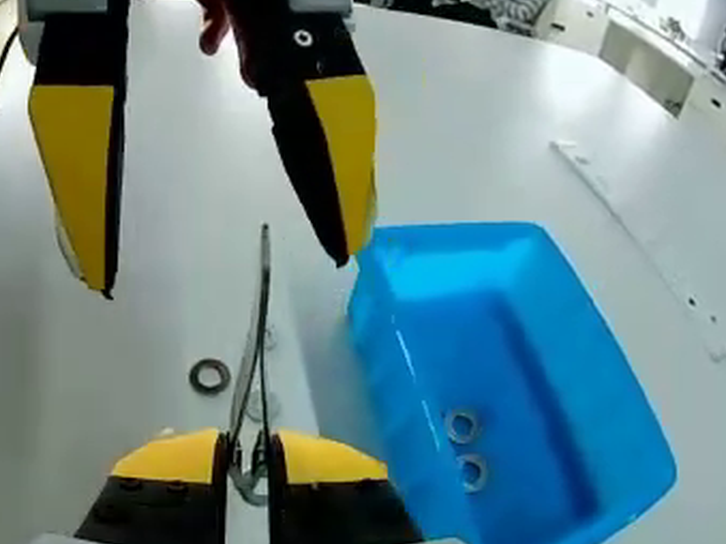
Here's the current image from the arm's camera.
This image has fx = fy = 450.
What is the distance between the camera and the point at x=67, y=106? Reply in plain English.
The distance from the camera to the point at x=67, y=106 is 3.1 inches.

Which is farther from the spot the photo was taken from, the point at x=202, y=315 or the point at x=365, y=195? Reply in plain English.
Between the point at x=202, y=315 and the point at x=365, y=195, the more distant from the lens is the point at x=202, y=315.

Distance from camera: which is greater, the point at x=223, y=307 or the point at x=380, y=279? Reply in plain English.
Depth comparison of the point at x=223, y=307 and the point at x=380, y=279: the farther is the point at x=223, y=307.

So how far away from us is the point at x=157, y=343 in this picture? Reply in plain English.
The point at x=157, y=343 is at a depth of 7.9 inches.

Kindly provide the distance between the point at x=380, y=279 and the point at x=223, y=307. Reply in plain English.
Measured point to point, the point at x=380, y=279 and the point at x=223, y=307 are 3.4 inches apart.

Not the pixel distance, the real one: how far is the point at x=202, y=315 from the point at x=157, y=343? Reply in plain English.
The actual distance between the point at x=202, y=315 and the point at x=157, y=343 is close to 1.1 inches.

